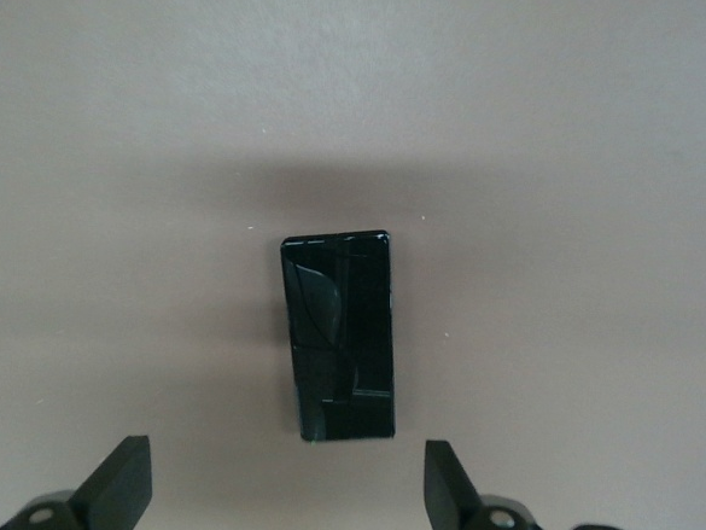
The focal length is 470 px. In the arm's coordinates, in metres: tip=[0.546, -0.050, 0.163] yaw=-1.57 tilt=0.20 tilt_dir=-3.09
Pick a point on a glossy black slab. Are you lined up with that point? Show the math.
Glossy black slab: pixel (334, 273)
Spot straight below the gripper: (301, 297)
Error right in the image ≈ 0.022 m
Error up in the image ≈ 0.017 m
Image right, in the arm's axes = (cos(yaw), sin(yaw)) = (cos(-1.57), sin(-1.57)) = (0.001, -1.000)
Image up, in the arm's axes = (-sin(yaw), cos(yaw)) = (1.000, 0.001)
Move = error right * image right + error up * image up = 0.022 * (0.001, -1.000) + 0.017 * (1.000, 0.001) = (0.017, -0.022) m
New position = tip + move = (0.546, -0.050) + (0.017, -0.022) = (0.563, -0.072) m
Distance to move = sqrt(0.017^2 + (-0.022)^2) = 0.028 m
Lined up (within 0.02 m)? 0.028 >= 0.02, so no
